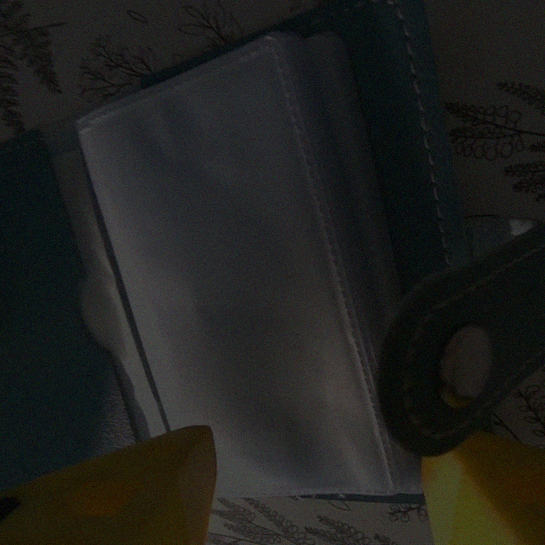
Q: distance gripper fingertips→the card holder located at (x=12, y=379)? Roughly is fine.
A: approximately 11 centimetres
